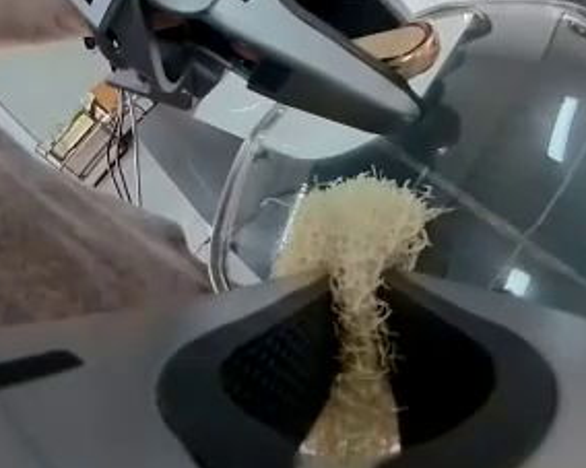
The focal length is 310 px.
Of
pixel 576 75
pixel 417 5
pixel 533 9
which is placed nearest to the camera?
pixel 576 75

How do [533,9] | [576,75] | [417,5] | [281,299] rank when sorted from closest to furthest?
[281,299] → [576,75] → [533,9] → [417,5]

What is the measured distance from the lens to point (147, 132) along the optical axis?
1.771 feet

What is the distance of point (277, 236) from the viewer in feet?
0.702

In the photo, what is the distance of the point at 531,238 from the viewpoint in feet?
0.370

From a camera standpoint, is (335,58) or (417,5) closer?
(335,58)

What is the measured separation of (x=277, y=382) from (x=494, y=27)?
266 millimetres

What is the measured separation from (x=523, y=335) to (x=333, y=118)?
10.4 cm

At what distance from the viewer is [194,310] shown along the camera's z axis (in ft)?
0.274

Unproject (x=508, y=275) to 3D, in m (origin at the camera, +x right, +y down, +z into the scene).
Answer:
(0.087, 0.023, 0.115)

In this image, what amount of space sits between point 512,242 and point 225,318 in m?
0.116

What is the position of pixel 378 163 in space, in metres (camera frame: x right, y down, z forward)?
(0.053, -0.042, 0.187)

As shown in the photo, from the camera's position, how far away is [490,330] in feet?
0.215

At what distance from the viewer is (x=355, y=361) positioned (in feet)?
0.338

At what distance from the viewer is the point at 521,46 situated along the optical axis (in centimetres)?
14.9

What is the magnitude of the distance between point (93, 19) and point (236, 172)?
195mm

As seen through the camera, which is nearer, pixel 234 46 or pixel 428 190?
pixel 234 46

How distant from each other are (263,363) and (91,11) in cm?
12.5

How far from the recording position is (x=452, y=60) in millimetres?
185

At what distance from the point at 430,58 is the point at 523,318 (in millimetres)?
106

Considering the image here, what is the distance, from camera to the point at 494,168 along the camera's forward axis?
13.5cm

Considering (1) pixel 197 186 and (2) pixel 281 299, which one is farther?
(1) pixel 197 186

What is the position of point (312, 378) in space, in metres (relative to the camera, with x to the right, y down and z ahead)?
(0.005, 0.044, 0.100)
